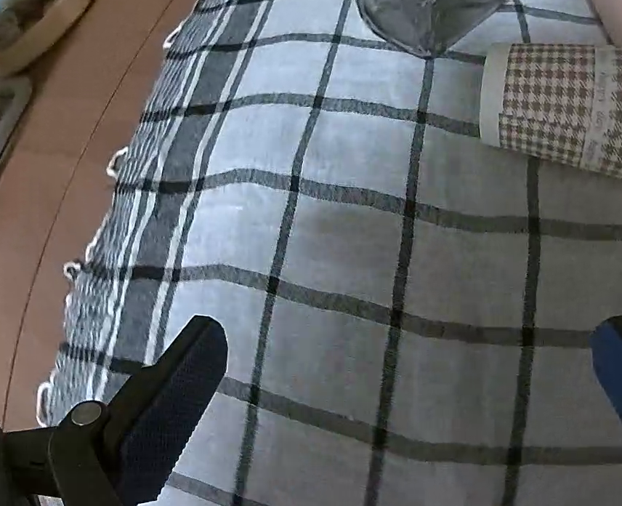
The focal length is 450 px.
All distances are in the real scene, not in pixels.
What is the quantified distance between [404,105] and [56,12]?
372mm

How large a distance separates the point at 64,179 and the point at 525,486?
1.103 feet

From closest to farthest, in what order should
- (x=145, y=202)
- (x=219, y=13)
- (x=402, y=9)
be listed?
(x=402, y=9) → (x=145, y=202) → (x=219, y=13)

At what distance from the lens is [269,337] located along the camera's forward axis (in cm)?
20.6

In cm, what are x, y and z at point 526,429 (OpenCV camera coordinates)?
(8.6, 7.8, 16.2)

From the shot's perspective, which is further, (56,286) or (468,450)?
(56,286)

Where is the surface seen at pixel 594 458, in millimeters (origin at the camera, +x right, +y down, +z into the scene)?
(114, 94, 149)

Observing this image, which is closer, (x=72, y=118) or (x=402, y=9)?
(x=402, y=9)

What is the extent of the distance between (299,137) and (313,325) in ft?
0.333

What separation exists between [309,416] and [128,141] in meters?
0.213

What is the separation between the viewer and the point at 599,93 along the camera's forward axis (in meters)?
0.143

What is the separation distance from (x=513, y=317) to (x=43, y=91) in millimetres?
419

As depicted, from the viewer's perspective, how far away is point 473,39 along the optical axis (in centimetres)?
23.6

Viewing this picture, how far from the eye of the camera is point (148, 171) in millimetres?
258

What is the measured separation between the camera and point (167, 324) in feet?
0.734

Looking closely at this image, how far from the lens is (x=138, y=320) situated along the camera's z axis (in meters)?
0.229

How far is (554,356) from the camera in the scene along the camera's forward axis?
0.168 meters

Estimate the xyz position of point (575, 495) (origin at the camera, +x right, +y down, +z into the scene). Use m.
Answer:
(0.103, 0.109, 0.146)

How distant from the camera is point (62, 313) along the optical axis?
0.252 meters

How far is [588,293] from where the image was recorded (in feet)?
0.563

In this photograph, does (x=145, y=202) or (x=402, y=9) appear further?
(x=145, y=202)

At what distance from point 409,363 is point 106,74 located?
12.49 inches

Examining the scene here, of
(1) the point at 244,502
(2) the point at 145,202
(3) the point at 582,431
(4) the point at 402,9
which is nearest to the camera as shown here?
(3) the point at 582,431
